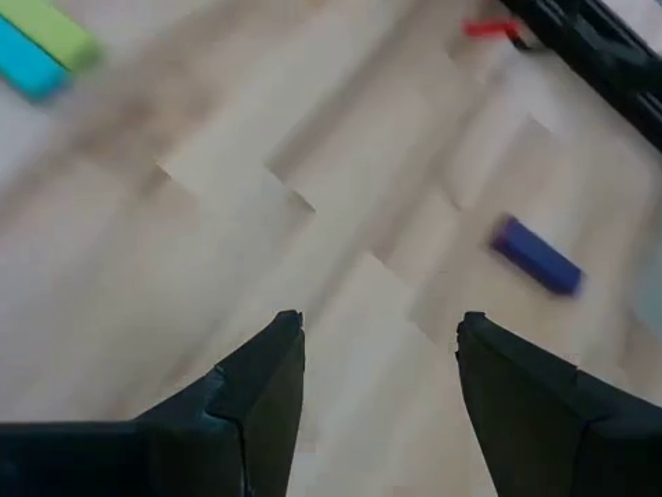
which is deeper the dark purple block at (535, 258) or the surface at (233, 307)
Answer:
the dark purple block at (535, 258)
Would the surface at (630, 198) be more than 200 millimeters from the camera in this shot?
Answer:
yes
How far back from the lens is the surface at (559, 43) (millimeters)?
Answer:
about 401 millimeters
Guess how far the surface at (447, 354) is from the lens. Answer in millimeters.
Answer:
about 292 millimeters
